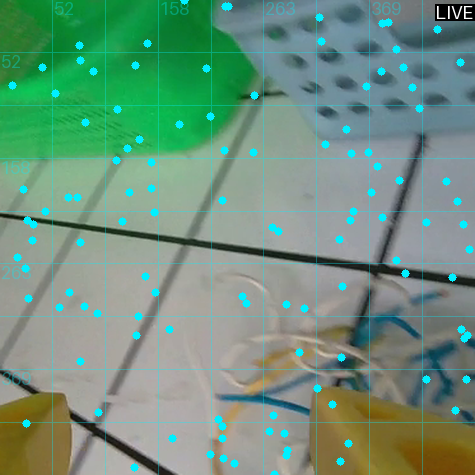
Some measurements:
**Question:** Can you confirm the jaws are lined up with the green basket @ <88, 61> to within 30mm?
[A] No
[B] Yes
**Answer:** A

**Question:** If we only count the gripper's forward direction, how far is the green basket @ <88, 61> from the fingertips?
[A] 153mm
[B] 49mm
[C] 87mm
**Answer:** A

